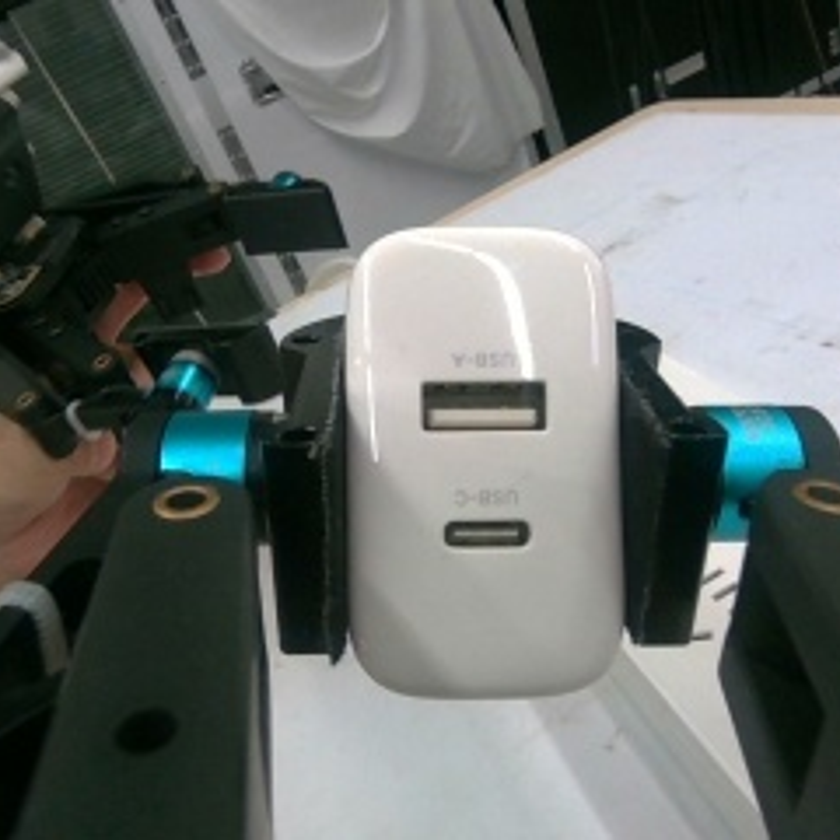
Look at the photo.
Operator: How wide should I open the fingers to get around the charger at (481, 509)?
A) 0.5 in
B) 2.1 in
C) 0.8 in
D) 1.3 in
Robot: D)
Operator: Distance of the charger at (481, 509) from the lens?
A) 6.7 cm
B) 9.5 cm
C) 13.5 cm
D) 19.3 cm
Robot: B)
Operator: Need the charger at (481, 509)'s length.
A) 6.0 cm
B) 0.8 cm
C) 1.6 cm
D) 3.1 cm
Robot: A)
